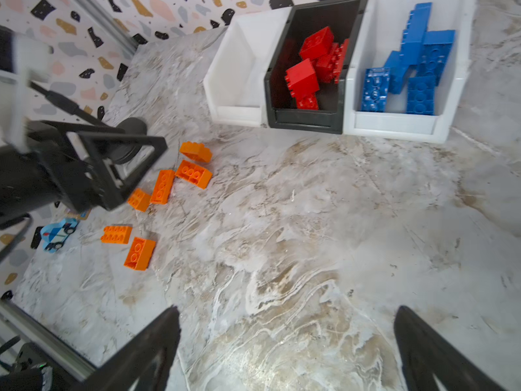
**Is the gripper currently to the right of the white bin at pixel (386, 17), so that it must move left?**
no

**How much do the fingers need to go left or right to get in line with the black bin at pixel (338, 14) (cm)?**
right by 8.2 cm

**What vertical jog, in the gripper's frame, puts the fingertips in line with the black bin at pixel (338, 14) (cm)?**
up by 16.5 cm

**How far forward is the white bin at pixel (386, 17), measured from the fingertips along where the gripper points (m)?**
0.323 m

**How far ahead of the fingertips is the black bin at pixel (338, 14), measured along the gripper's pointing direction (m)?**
0.346 m

